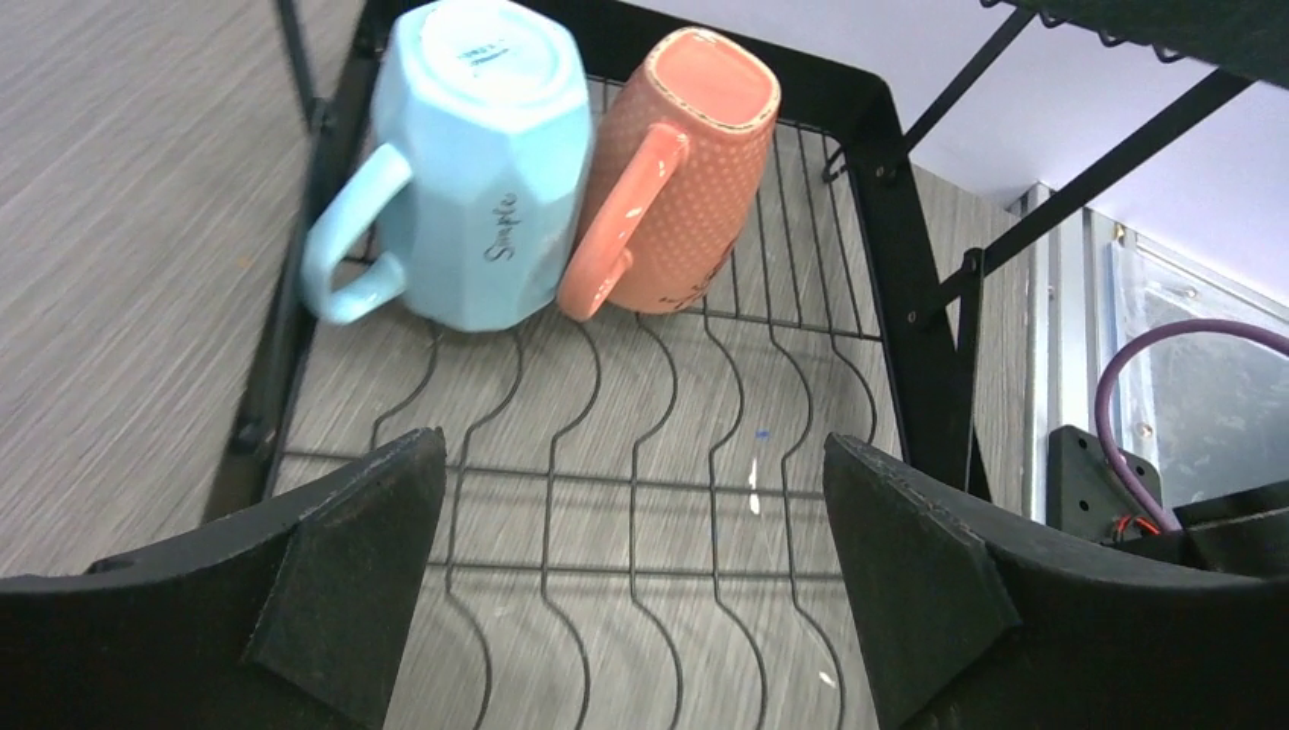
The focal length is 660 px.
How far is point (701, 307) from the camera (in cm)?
33.1
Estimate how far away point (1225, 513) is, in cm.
26.1
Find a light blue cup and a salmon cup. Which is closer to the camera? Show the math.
Light blue cup: pixel (479, 168), depth ≈ 21.2 cm
Salmon cup: pixel (677, 175), depth ≈ 24.6 cm
Depths: 21.2 < 24.6
Closer to the camera: light blue cup
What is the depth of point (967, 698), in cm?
8.4
